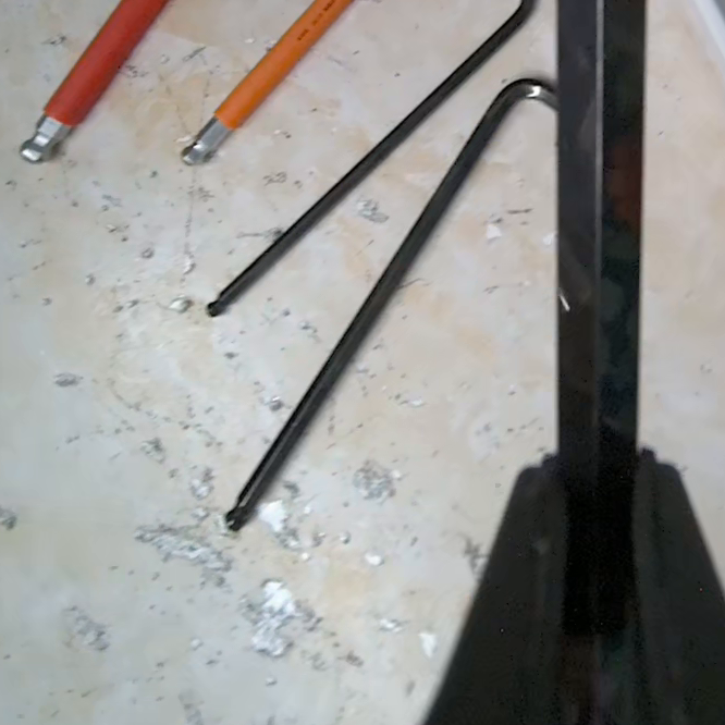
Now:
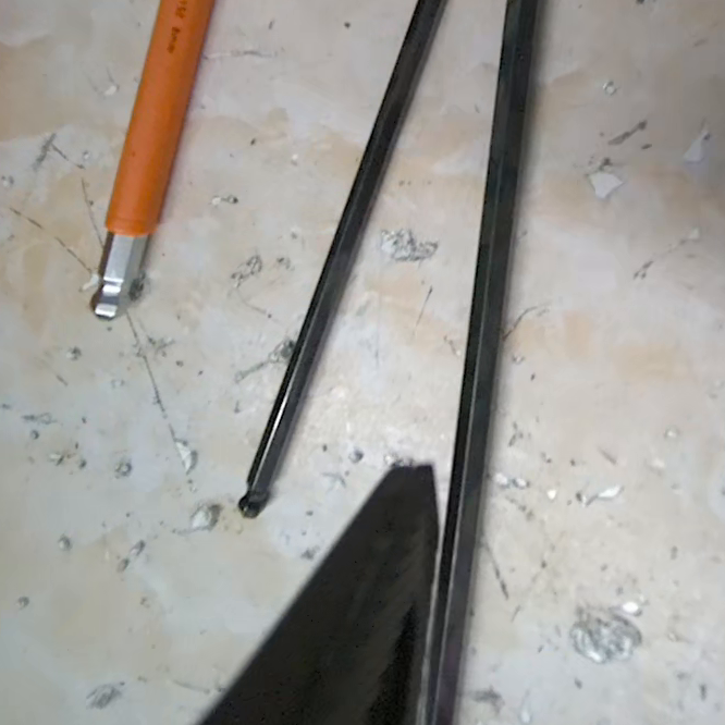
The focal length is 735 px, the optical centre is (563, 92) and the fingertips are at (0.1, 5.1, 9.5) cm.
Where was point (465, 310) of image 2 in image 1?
[385, 262]
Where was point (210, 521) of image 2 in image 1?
[182, 309]
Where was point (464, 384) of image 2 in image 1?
[364, 302]
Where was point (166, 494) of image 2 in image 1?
[164, 280]
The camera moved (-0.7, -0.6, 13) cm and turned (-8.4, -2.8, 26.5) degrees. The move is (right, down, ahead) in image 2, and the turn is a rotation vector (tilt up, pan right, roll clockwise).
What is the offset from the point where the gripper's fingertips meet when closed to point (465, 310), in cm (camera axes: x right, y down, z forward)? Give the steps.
Same point in image 1: (385, 262)
Lens distortion: small
Corrected for the turn = (385, 262) rotated by (8.4, 2.8, -26.5) degrees = (493, 205)
Disparity in y = 205 - 310 = -105 px
Pixels from centre = 205 - 92 = 113 px
Depth = (focal length * move down - pixels from centre * move ahead) / disparity = (735 * (-0.6) - 113 * 13) / (-105) = (-441 - 1469) / (-105) = -1910 / (-105) = 18.2 cm
Right of the camera ≈ -2.4 cm
Down from the camera ≈ 5.1 cm
From the fingertips = (right, down, depth) - fingertips = (-2.4, 5.1, 18.2) - (0.1, 5.1, 9.5) = (-2.5, 0.0, 8.7) cm
Between the fingers? no
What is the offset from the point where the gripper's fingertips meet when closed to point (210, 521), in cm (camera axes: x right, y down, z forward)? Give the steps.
Same point in image 1: (182, 309)
Lens distortion: small
Corrected for the turn = (182, 309) rotated by (8.4, 2.8, -26.5) degrees = (345, 324)
Disparity in y = 324 - 521 = -197 px
Pixels from centre = 324 - 92 = 232 px
Depth = (focal length * move down - pixels from centre * move ahead) / disparity = (735 * (-0.6) - 232 * 13) / (-197) = (-441 - 3016) / (-197) = -3457 / (-197) = 17.5 cm
Right of the camera ≈ -8.5 cm
Down from the camera ≈ 9.5 cm
From the fingertips = (right, down, depth) - fingertips = (-8.5, 9.5, 17.5) - (0.1, 5.1, 9.5) = (-8.6, 4.4, 8.0) cm
Between the fingers? no
